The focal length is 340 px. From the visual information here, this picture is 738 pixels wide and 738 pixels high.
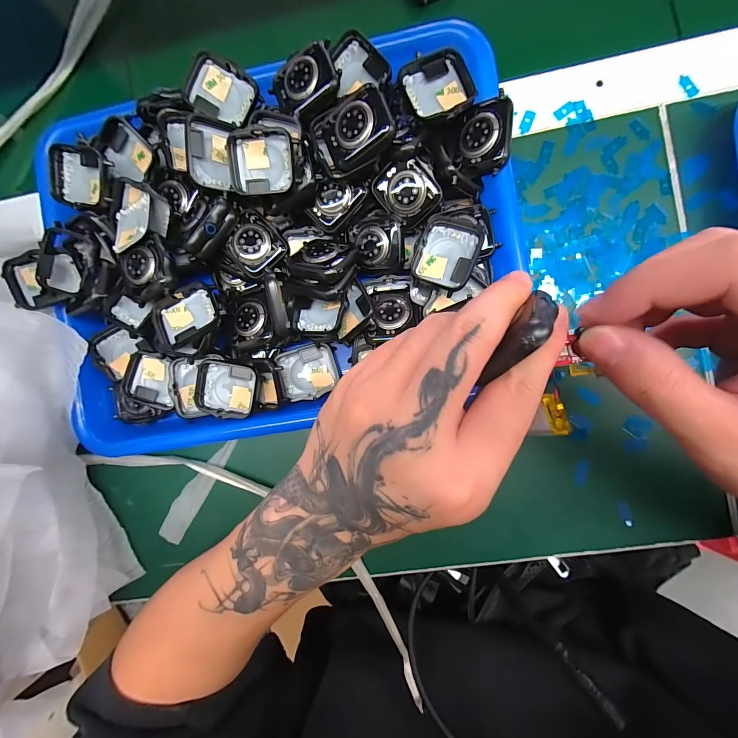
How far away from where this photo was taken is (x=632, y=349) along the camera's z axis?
0.12 m

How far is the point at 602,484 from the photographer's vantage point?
23.7 centimetres

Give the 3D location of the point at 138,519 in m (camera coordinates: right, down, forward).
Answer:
(-0.184, 0.120, 0.270)

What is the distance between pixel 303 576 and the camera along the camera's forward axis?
16.5 cm

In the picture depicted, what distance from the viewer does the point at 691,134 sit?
231mm

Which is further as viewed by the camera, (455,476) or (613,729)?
(613,729)

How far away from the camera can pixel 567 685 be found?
225 millimetres

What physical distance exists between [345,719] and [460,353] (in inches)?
11.10

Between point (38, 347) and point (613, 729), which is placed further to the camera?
point (38, 347)

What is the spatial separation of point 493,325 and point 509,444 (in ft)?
0.14

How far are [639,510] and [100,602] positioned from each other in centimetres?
39.5

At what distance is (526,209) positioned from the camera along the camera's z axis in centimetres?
24.3

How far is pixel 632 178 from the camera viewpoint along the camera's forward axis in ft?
0.77

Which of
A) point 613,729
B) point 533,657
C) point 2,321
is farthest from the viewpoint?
point 533,657

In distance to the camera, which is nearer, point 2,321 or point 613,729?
point 613,729

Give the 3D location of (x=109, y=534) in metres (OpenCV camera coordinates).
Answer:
(-0.202, 0.129, 0.263)

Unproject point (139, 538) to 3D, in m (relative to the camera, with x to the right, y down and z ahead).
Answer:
(-0.183, 0.135, 0.268)

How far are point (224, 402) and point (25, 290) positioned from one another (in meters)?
0.15

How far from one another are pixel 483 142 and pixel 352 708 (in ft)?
1.30

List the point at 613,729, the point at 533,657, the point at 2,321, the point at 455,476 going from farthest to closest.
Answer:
the point at 533,657, the point at 2,321, the point at 613,729, the point at 455,476

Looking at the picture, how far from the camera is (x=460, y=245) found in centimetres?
21.7

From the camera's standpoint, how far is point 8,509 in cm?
19.2

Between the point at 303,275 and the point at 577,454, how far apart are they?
0.747ft
